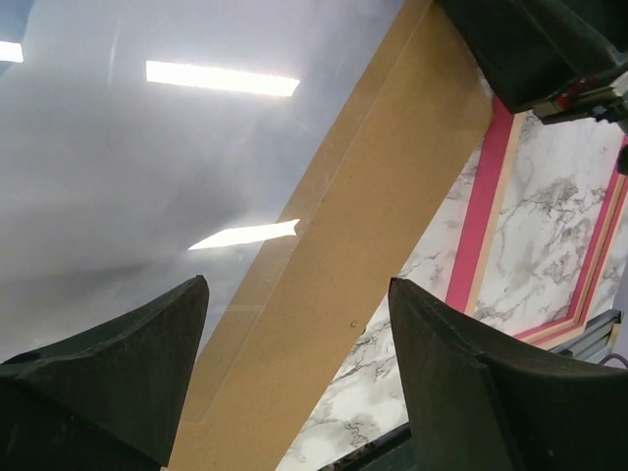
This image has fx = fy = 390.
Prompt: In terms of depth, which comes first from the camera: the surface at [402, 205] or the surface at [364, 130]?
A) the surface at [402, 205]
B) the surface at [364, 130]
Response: B) the surface at [364, 130]

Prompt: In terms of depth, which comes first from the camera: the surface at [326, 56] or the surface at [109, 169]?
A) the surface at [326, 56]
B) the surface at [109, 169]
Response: B) the surface at [109, 169]

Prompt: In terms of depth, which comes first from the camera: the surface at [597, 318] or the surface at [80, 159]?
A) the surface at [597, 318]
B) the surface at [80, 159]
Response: B) the surface at [80, 159]

